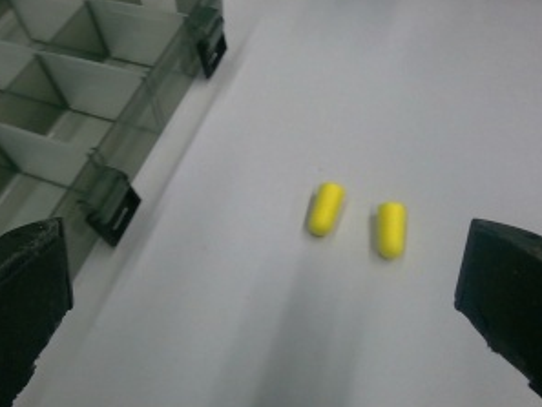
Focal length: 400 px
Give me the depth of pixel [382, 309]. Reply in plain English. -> Looks like 17.7 cm.
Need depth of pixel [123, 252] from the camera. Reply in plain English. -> About 18.3 cm from the camera.
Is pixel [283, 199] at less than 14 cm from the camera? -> Nope
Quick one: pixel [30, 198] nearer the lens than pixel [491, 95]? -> Yep
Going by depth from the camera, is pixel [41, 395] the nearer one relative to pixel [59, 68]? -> Yep
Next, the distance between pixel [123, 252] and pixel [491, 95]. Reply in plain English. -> Estimated: 22.5 cm.
